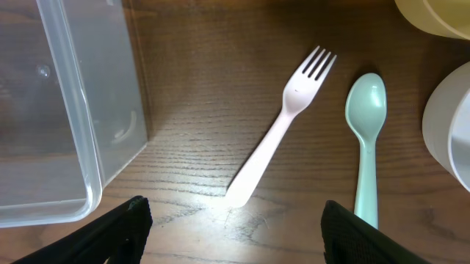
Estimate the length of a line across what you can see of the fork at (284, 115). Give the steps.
Physical span ≈ 16.5 cm
Opposite edges: (232, 206), (324, 49)
Span in the image = sqrt((324 - 232)^2 + (206 - 49)^2) = 182 px
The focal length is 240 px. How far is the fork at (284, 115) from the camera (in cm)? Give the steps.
Depth = focal length * physical span / span in the image = 240 * 16.5 / 182 = 21.8 cm
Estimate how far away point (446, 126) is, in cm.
16.6
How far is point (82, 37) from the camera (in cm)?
19.6
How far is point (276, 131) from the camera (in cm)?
21.2
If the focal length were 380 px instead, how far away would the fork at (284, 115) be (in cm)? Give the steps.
Depth = focal length * physical span / span in the image = 380 * 16.5 / 182 = 34.5 cm
